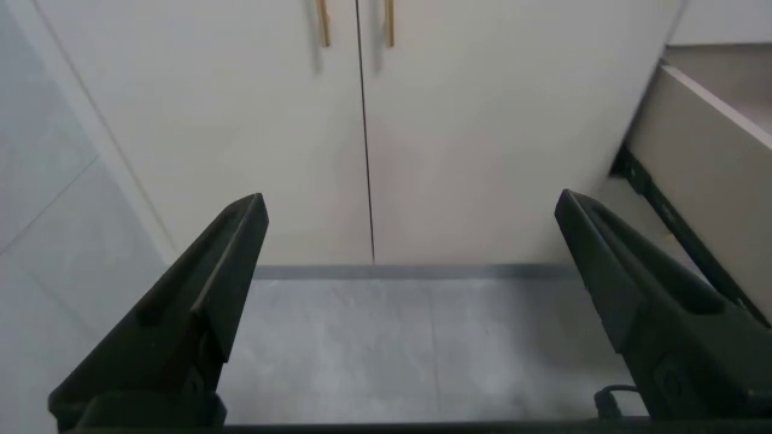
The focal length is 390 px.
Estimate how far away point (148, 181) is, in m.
0.671
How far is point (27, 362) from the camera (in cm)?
51.2
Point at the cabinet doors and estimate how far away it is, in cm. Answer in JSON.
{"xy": [484, 109], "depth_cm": 59.0}
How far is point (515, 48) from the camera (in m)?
0.529
